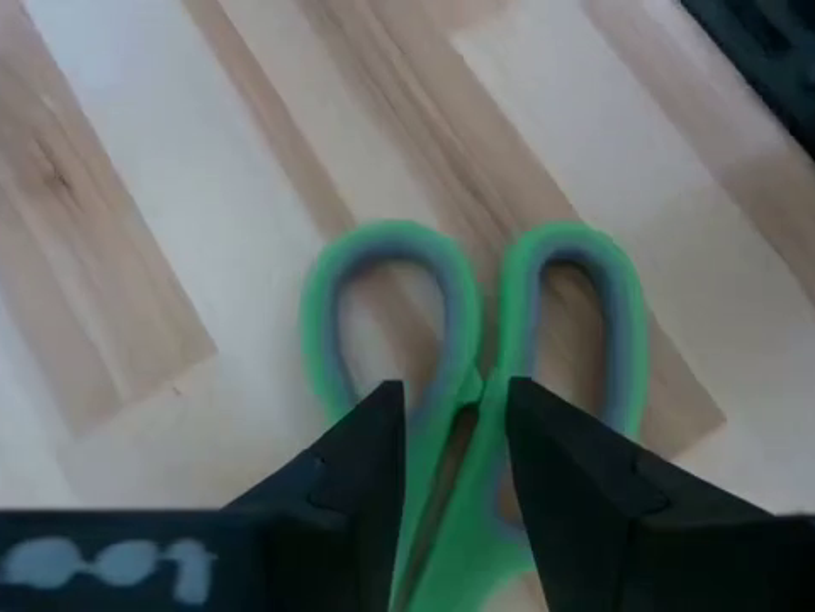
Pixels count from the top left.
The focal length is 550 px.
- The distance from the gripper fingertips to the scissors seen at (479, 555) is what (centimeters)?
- The scissors seen at (479, 555) is 3.0 centimeters away.
